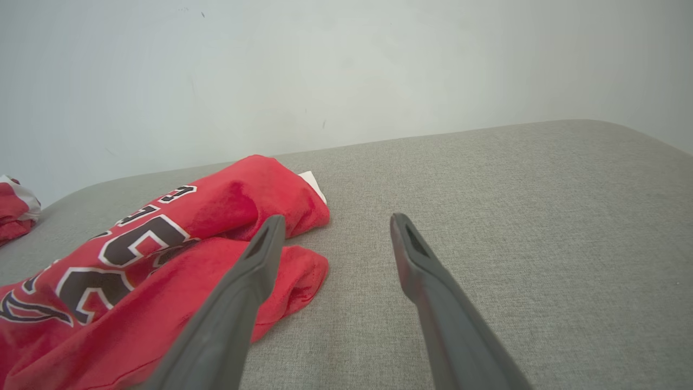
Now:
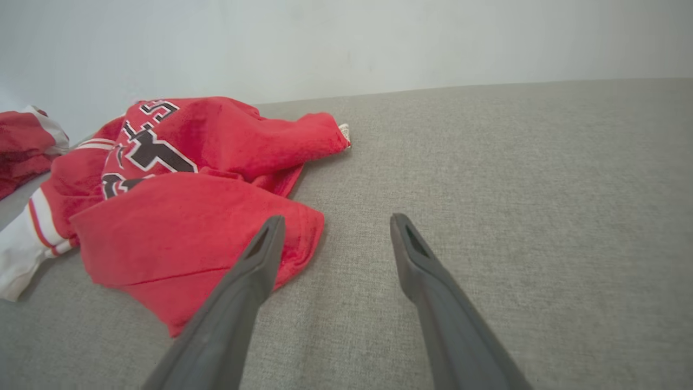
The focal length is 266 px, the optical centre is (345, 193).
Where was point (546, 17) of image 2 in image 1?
[457, 80]
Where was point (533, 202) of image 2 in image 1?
[432, 228]
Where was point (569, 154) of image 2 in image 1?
[462, 189]
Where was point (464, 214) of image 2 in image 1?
[383, 241]
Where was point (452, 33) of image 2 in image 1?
[386, 96]
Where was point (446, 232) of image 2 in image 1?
[369, 256]
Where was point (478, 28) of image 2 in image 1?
[406, 91]
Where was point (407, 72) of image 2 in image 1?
[355, 128]
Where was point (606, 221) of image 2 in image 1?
[481, 236]
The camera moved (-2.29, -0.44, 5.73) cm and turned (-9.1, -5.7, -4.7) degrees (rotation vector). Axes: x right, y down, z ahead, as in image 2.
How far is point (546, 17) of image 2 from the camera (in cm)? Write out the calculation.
Match in image 1: (457, 80)
Lens distortion: too large to triangulate
Depth by eye ≈ 39.6 cm
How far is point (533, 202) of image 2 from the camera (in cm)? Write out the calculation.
Match in image 1: (432, 228)
Lens distortion: small
Corrected for the turn = (432, 228) rotated by (9.1, 5.7, 4.7) degrees = (460, 194)
Shift in x = 460 - 533 = -73 px
Pixels from centre = 460 - 345 = 115 px
Depth = (focal length * move right - pixels from centre * move ahead) / shift = (266 * (-2.29) - 115 * 5.73) / (-73) = (-609.14 - 658.95) / (-73) = -1268.09 / (-73) = 17.4 cm
